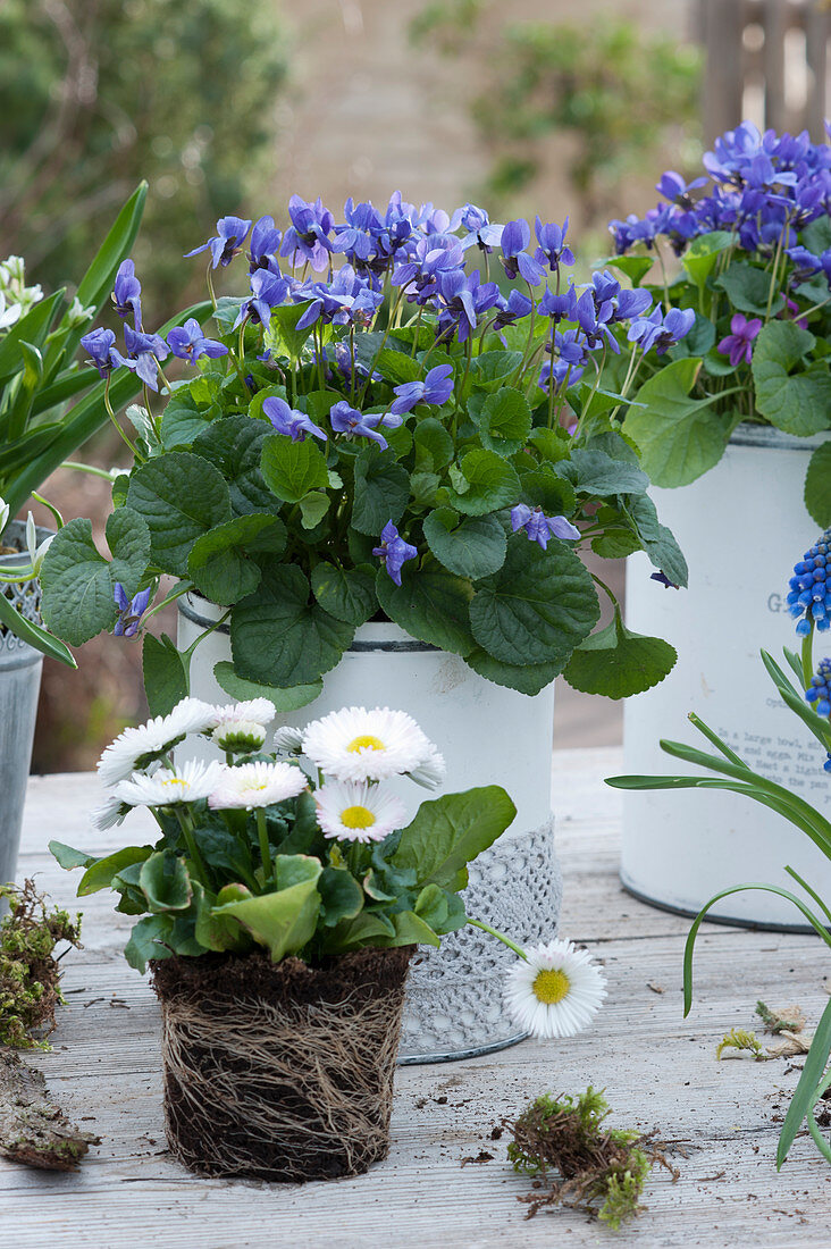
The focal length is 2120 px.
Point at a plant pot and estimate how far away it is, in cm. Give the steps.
Pixel: (471, 760)
Edges: (367, 625), (523, 1033)
Size in the image = √((523 - 367)² + (1033 - 625)²) = 437 px
True size ≈ 17.6 cm
Distance = focal length · true size / size in the image = 2120 · 17.6 / 437 = 85.4 cm
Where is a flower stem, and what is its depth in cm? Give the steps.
Pixel: (116, 424)
Edges: (108, 375), (139, 462)
Size in the image = √((139 - 108)² + (462 - 375)²) = 92 px
True size ≈ 3.7 cm
Distance = focal length · true size / size in the image = 2120 · 3.7 / 92 = 85.3 cm
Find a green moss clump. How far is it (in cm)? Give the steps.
Pixel: (581, 1157)
Edges: (506, 1122), (677, 1178)
Size in the image = √((677 - 506)² + (1178 - 1122)²) = 180 px
True size ≈ 6.4 cm
Distance = focal length · true size / size in the image = 2120 · 6.4 / 180 = 75.4 cm
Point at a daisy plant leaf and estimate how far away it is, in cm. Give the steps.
Pixel: (453, 833)
Edges: (396, 865), (508, 796)
Size in the image = √((508 - 396)² + (865 - 796)²) = 132 px
True size ≈ 4.9 cm
Distance = focal length · true size / size in the image = 2120 · 4.9 / 132 = 78.7 cm
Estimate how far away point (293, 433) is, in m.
0.780
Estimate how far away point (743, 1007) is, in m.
0.922
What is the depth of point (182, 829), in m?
0.751
